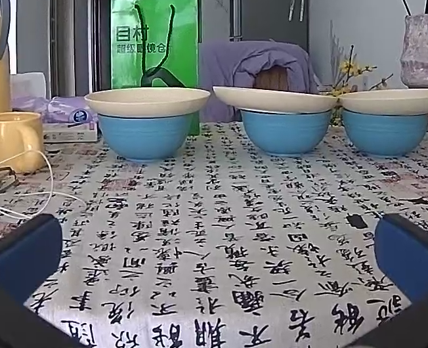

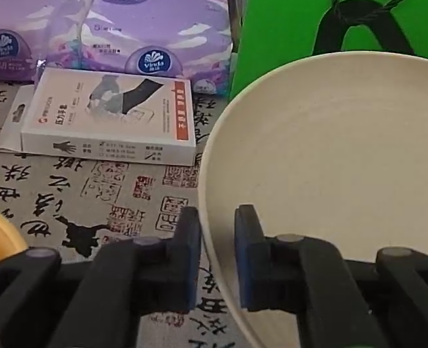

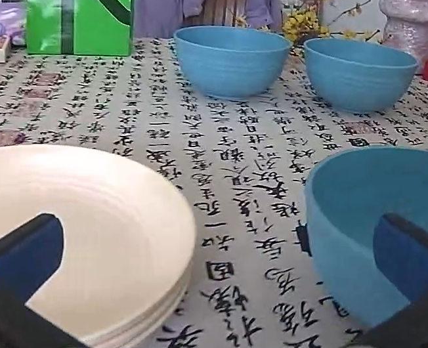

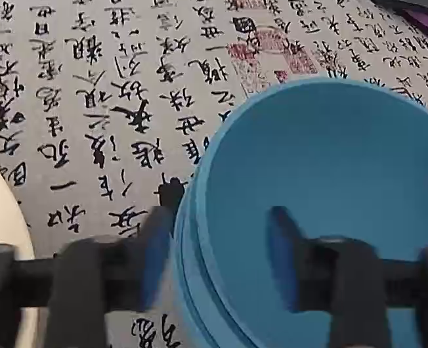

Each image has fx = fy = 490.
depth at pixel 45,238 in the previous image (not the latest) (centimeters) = 13
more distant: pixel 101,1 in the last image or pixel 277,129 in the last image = pixel 101,1 in the last image
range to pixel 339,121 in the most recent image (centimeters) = 23
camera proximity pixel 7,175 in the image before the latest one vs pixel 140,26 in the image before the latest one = pixel 7,175 in the image before the latest one
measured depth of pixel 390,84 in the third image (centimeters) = 54
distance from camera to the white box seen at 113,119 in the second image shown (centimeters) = 36
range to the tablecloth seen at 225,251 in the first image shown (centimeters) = 42
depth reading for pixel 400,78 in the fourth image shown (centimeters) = 44
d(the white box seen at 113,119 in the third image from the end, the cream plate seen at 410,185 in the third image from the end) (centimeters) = 23
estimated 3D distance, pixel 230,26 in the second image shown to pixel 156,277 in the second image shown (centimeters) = 38
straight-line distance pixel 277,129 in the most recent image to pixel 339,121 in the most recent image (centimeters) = 3
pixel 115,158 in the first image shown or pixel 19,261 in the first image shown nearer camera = pixel 19,261 in the first image shown
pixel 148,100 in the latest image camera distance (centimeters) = 34
